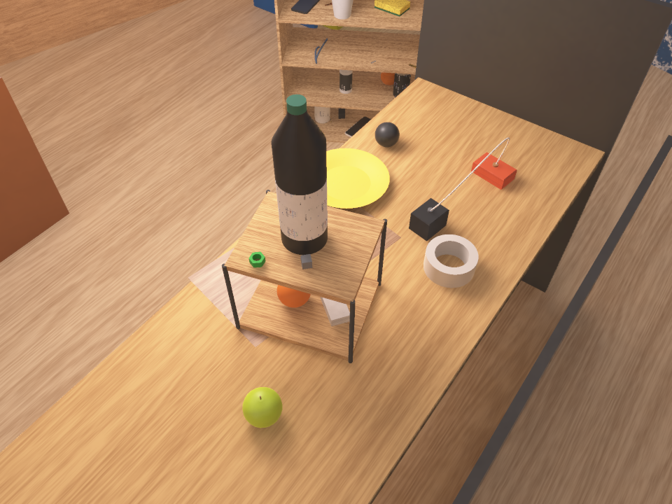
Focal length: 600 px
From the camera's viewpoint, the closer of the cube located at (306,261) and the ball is the cube.
